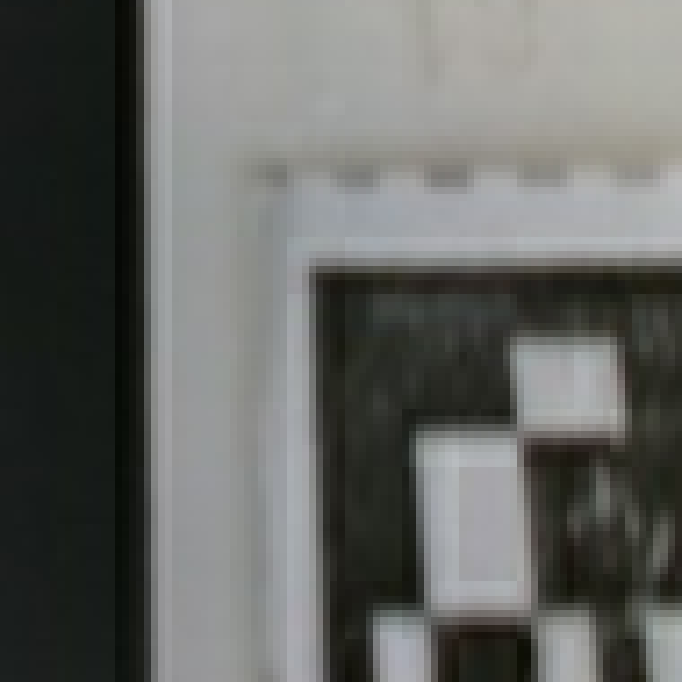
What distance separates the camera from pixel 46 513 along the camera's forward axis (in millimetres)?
175

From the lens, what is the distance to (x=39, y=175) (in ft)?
0.57

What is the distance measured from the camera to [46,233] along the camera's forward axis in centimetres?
17.4

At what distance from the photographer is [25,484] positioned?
0.17m

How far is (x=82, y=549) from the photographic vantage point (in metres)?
0.17
